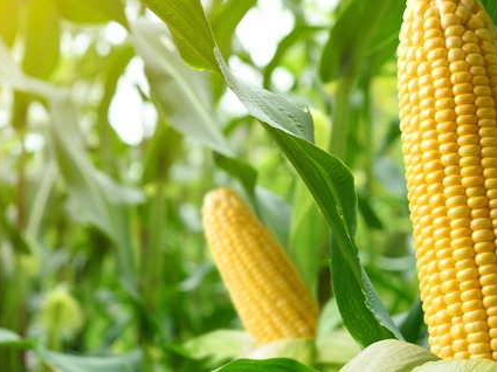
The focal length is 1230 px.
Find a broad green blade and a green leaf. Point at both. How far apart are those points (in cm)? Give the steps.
Broad green blade: at (372, 15), depth ≈ 88.9 cm
Green leaf: at (90, 183), depth ≈ 125.2 cm
Difference in the image plane ≈ 27.4 cm
Depth difference = 125.2 - 88.9 = 36.3 cm
Distance = √(difference in the image plane² + depth difference²) = √(27.4² + 36.3²) = 45.5 cm
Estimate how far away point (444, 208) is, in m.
0.711
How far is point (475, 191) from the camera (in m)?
0.706
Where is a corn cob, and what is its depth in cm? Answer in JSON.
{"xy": [256, 271], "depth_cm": 92.9}
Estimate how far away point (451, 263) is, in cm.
70.8
